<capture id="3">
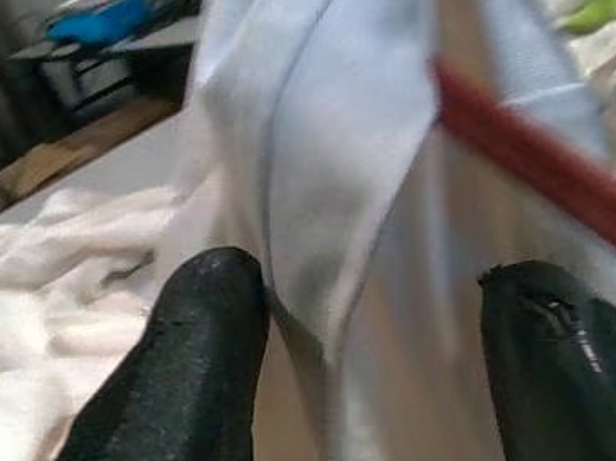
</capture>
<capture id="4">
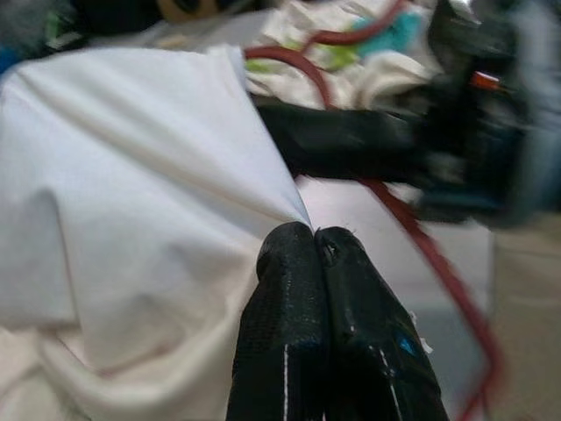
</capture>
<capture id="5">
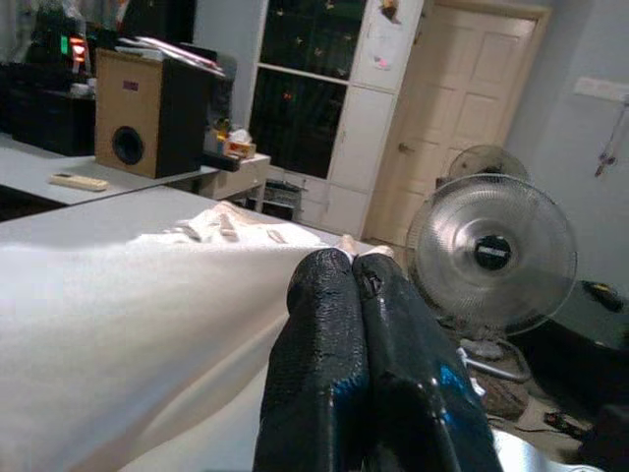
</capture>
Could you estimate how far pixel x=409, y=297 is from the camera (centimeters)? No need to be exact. 7 cm
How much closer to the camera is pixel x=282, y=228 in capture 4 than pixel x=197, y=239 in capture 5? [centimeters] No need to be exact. 71 cm
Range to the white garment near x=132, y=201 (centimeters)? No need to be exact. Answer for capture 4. 10 cm
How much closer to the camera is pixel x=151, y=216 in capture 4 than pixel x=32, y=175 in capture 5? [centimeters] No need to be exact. 85 cm
